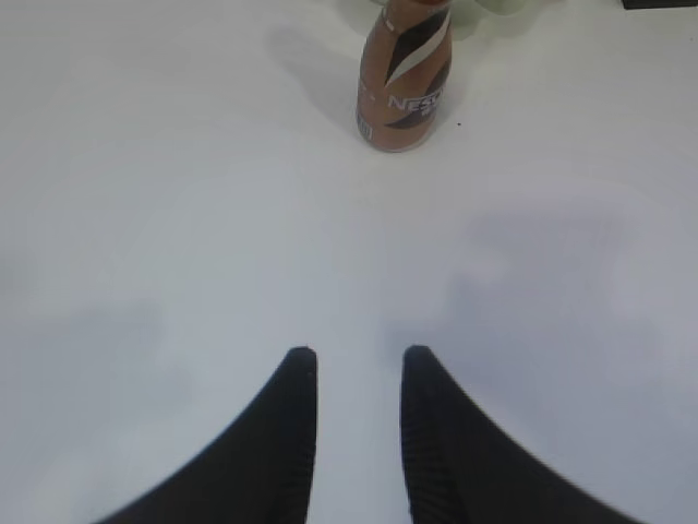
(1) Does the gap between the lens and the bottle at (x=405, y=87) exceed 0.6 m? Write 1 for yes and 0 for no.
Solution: 0
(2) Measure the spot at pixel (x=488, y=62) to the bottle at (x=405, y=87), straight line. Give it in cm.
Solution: 14
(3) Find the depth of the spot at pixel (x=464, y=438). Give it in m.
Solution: 0.08
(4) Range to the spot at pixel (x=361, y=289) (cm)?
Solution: 36
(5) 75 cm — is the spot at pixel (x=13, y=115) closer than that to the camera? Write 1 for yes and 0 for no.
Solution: 1
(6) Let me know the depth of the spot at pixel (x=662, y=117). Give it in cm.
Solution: 43
